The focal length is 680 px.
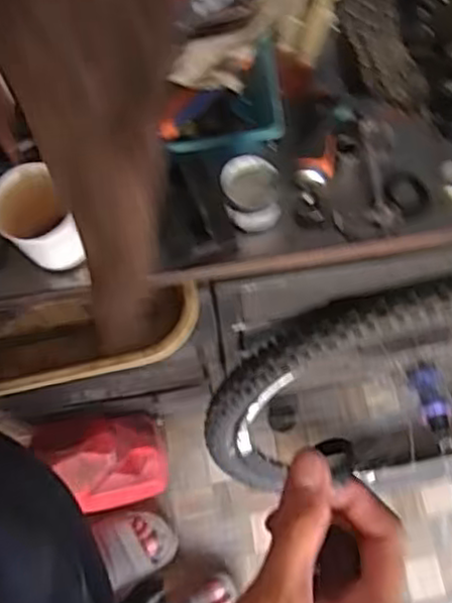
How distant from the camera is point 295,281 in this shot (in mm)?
779

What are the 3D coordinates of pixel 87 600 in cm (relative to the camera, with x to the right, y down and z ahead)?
(-10.2, 21.8, 58.4)

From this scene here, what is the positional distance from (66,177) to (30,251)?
279mm

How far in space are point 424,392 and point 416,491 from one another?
39.4cm

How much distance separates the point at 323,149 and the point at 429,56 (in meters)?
0.178

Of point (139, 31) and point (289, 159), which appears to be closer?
point (139, 31)

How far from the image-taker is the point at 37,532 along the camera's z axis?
1.758 feet

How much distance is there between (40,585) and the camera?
20.06 inches

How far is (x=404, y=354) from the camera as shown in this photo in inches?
45.39

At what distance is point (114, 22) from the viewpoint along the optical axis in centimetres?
27.2

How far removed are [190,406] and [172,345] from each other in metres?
0.823

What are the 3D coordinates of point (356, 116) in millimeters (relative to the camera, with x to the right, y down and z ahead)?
(131, -186, 653)

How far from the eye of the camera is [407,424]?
1425 mm

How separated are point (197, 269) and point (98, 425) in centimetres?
64.9

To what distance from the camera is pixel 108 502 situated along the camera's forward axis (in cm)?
133.4

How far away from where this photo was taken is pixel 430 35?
2.309 feet

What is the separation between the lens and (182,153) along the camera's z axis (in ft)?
2.156

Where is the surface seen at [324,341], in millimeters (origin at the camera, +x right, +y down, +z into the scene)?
(124, 44, 867)

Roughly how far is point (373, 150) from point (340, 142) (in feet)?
0.118
